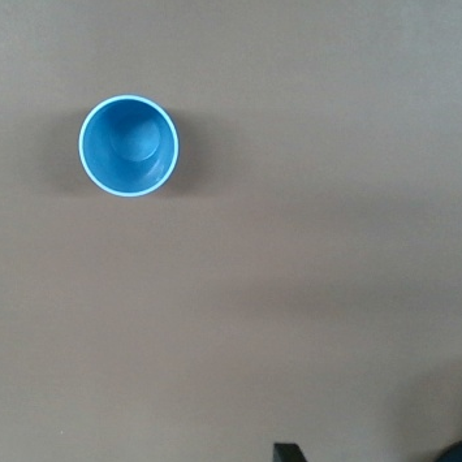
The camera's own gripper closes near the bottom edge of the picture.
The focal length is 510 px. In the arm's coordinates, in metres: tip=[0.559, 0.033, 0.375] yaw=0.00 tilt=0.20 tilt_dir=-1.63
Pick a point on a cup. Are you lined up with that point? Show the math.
Cup: at (128, 142)
Going straight down, the gripper lands at: (151, 217)
Offset right in the image ≈ -0.021 m
Offset up in the image ≈ 0.076 m
Image right, in the arm's axes = (cos(yaw), sin(yaw)) = (cos(0.00), sin(0.00)) = (1.000, 0.000)
Image up, in the arm's axes = (-sin(yaw), cos(yaw)) = (0.000, 1.000)
Move = offset right × image right + offset up × image up = -0.021 × (1.000, 0.000) + 0.076 × (0.000, 1.000) = (-0.021, 0.076) m
Goal = tip + move = (0.559, 0.033) + (-0.021, 0.076) = (0.538, 0.109) m
Distance to move = √((-0.021)² + 0.076²) = 0.079 m
Lined up (within 0.02 m)? 0.079 ≥ 0.02, so no
